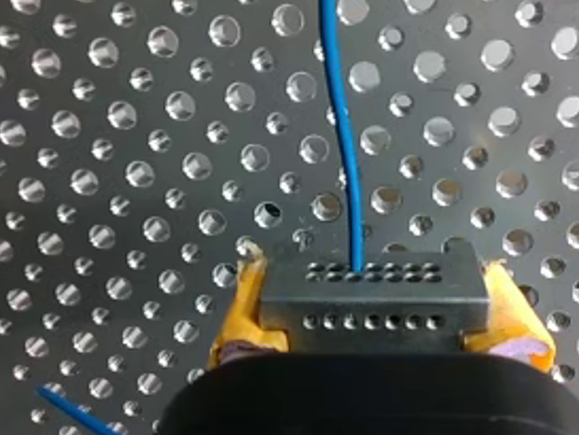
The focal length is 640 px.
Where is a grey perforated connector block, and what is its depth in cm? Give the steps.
Pixel: (401, 306)
Edge pixels: (259, 309), (486, 296)
Apparent size = √((486 - 259)² + (309 - 296)²) = 227 px
Real size ≈ 4.0 cm
Distance from the camera = focal length × real size / apparent size = 640 × 4.0 / 227 = 11.3 cm
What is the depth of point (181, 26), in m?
0.196
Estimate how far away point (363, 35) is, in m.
0.191
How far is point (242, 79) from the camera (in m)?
0.200
